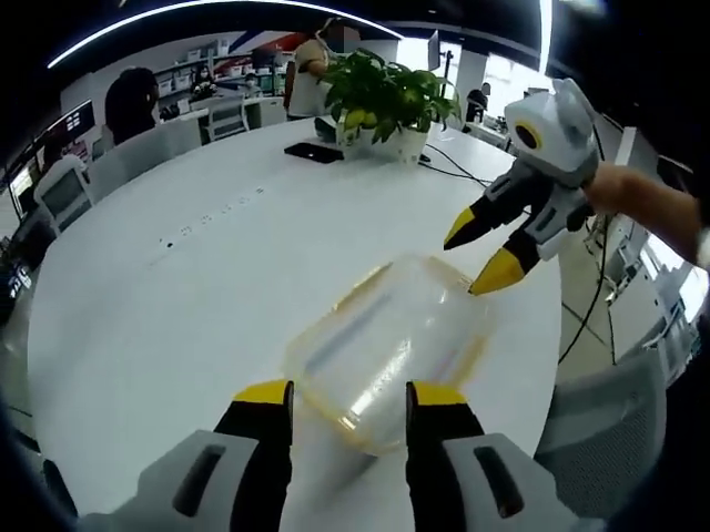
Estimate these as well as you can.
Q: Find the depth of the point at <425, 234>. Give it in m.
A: About 0.376 m from the camera.
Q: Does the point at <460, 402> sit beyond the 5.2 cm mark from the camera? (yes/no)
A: yes
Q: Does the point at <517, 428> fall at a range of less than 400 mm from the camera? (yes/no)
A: yes
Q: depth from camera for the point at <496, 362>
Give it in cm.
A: Depth: 22.6 cm.
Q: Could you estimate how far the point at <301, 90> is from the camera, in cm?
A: 116.9 cm from the camera.
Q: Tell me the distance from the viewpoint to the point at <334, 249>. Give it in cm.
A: I'd estimate 32.7 cm.
